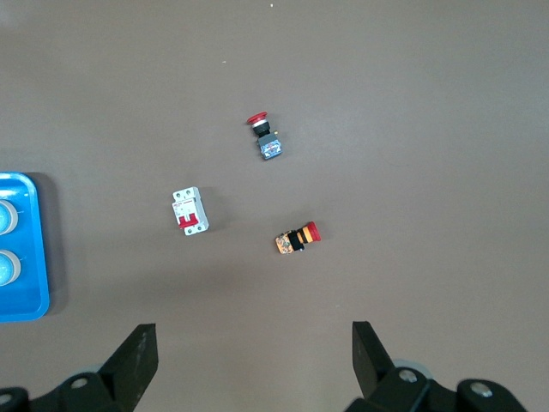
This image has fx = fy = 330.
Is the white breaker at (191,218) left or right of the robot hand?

left

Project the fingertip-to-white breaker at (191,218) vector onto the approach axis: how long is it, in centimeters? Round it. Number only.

38

